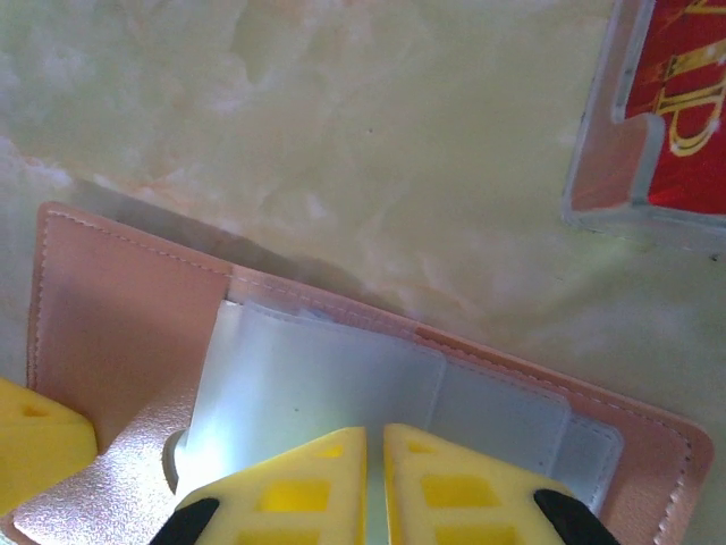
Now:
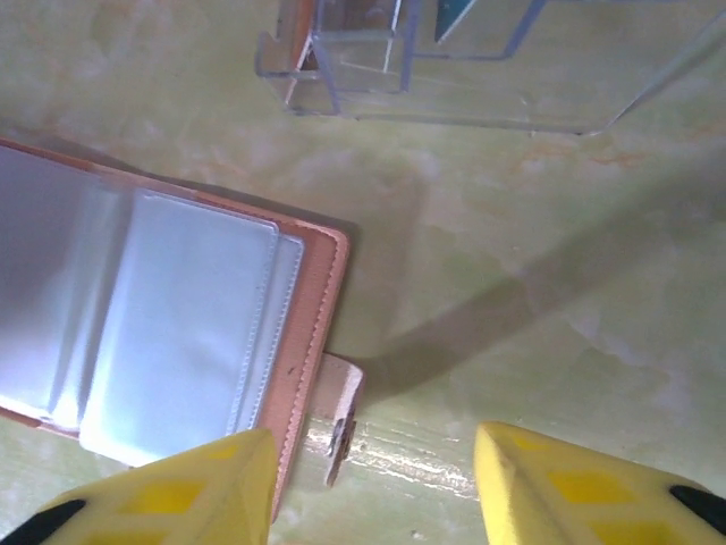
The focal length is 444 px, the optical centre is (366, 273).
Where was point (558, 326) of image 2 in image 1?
out of view
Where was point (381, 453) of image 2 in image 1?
out of view
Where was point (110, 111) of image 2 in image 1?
[252, 171]
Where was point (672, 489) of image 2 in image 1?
on the gripper
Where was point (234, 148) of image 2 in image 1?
[462, 266]
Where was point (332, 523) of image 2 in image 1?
out of view
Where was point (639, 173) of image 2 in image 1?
out of view
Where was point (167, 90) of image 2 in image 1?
[351, 150]
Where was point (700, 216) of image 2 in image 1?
out of view
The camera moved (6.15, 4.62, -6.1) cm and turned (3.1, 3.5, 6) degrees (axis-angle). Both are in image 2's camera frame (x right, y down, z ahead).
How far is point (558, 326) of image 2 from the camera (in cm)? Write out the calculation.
Same point in image 1: out of view, so can't triangulate
Depth by eye ≈ 13.4 cm
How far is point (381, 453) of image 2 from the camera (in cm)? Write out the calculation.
Same point in image 1: out of view, so can't triangulate
Depth by eye ≈ 14.6 cm
